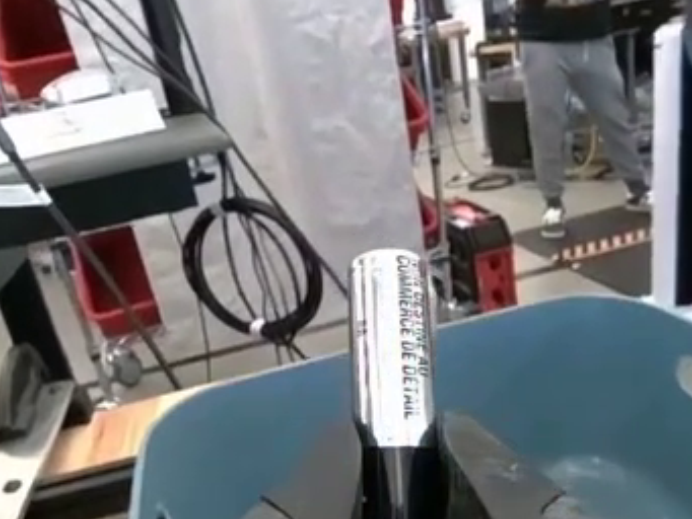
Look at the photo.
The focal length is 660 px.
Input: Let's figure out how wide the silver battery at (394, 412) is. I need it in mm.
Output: About 13 mm
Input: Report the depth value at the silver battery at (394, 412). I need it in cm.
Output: About 10.5 cm
